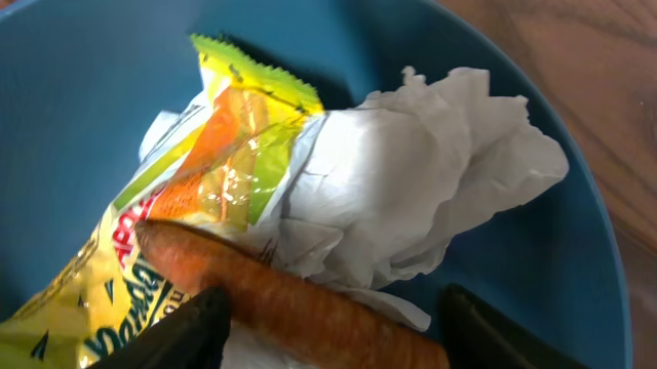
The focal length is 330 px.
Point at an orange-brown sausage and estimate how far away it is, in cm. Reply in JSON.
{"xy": [336, 334], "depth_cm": 9.0}
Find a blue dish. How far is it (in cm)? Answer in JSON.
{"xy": [99, 68], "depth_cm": 9.9}
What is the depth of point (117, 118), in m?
0.11
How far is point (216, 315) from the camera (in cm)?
8.6
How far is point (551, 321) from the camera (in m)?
0.10
